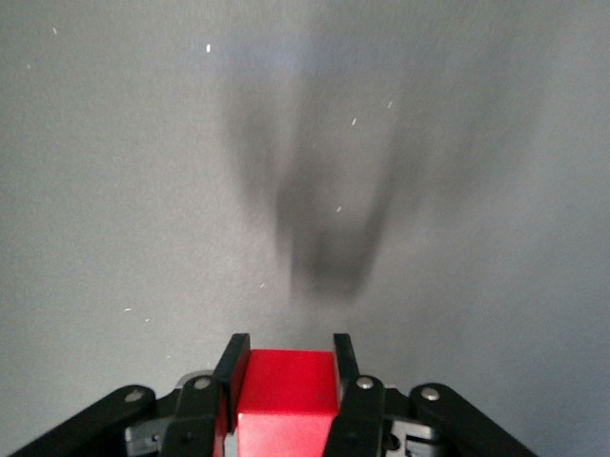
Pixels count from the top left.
### Order pixel (23,82) and the red cube at (286,386) by distance to the camera: which is closest?
red cube at (286,386)

### Please report the distance between the lens and pixel (204,290). Answer in mm.
203

### Depth comparison between pixel (243,326) and pixel (501,195): which is farther?
pixel (243,326)

### Judging by depth only, is pixel (390,392) nearer to the viewer than pixel (542,221)? True or false?
True.

### How far is pixel (85,74) from where the picture was taken, in mm?
159

### Estimate the distance that separates the red cube at (286,386) and pixel (204,290). Answer in mm.
91

